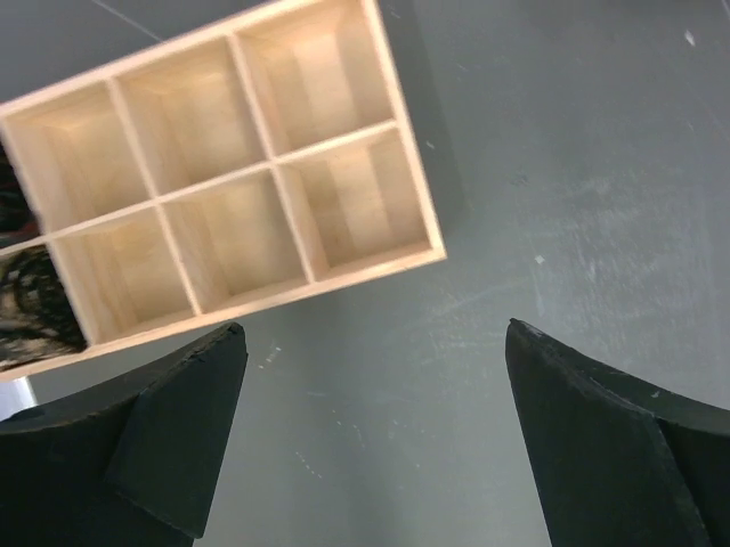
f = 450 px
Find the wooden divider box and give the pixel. (228, 184)
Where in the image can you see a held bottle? This image doesn't seem to have a held bottle in it.
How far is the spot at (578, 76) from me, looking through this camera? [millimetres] 278 mm
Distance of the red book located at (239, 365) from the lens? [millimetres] I can't see the red book here.
